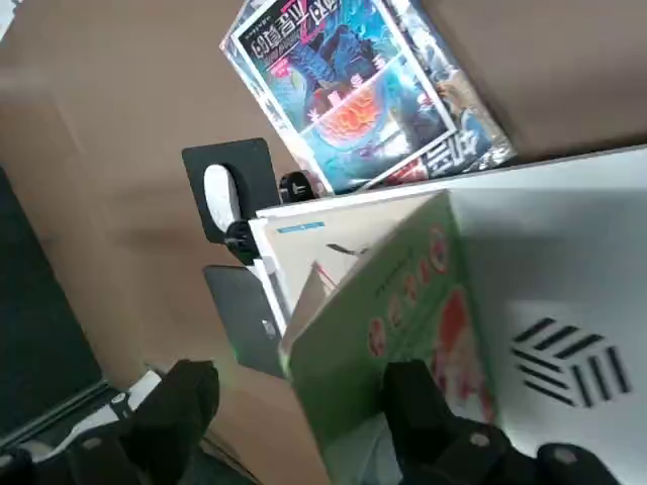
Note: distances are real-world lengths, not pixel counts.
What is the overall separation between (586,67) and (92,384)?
1931 millimetres

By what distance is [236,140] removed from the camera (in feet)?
1.780

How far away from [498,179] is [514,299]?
0.080 metres

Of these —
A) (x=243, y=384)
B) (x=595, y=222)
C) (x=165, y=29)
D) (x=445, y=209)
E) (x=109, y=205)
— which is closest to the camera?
(x=595, y=222)

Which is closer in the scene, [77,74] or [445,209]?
[445,209]

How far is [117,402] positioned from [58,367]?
69.4cm

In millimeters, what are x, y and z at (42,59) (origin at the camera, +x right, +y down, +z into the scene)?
(-621, -411, 849)

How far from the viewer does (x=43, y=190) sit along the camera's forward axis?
3.958 feet

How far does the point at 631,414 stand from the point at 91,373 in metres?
1.883

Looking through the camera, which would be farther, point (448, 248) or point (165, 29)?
point (165, 29)

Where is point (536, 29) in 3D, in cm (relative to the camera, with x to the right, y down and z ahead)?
(15.4, -15.9, 28.4)

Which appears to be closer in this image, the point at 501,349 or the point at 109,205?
the point at 501,349

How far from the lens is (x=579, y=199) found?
20.6 cm

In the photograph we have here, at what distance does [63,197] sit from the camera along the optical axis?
111.8 cm

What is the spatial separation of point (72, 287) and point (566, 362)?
1.636m

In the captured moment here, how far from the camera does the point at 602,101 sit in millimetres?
276

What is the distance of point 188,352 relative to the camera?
94.5 cm

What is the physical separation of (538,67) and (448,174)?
108 millimetres

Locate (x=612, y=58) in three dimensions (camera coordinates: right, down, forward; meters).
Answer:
(0.195, -0.129, 0.264)

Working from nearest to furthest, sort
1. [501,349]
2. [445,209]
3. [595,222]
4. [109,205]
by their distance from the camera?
1. [595,222]
2. [445,209]
3. [501,349]
4. [109,205]

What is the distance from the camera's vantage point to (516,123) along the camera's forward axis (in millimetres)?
315

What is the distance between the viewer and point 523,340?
25.8 cm

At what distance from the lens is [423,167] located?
370 millimetres
